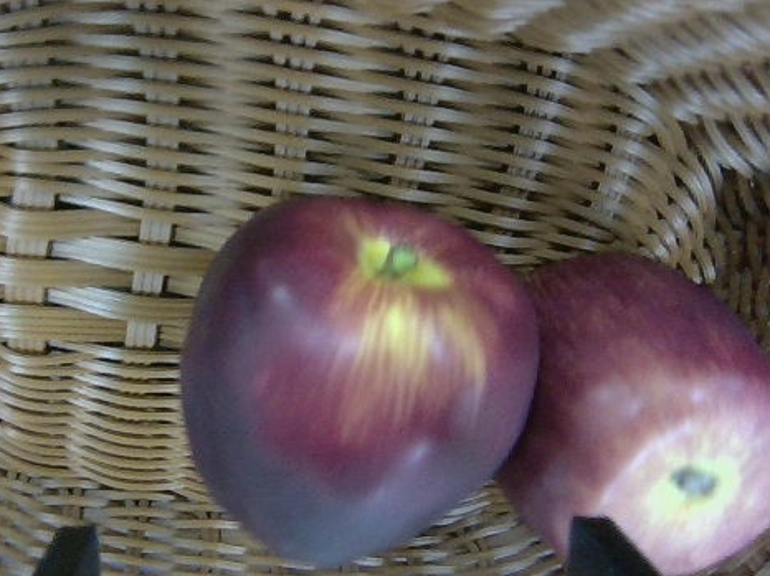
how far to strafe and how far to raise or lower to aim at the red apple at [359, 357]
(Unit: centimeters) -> 0.6 cm right and 3.8 cm up
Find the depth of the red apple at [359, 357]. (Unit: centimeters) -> 15.6 cm
